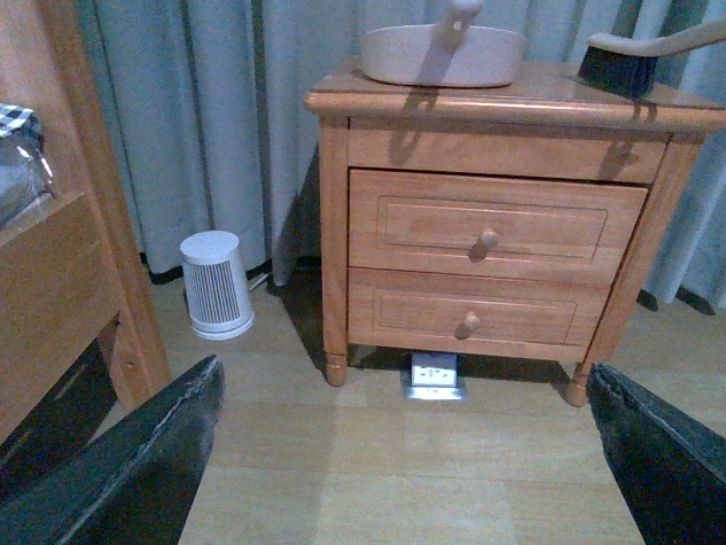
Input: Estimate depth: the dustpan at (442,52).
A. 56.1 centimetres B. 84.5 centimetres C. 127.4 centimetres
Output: A.
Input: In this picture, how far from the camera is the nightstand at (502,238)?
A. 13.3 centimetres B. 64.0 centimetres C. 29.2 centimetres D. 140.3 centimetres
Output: B.
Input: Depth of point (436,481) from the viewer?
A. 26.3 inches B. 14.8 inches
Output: A.
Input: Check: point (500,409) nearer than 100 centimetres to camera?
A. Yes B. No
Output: A.
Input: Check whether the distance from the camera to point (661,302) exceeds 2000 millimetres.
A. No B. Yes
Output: A.
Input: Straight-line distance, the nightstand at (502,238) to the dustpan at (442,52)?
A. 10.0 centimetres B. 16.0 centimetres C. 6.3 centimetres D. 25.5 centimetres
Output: D.
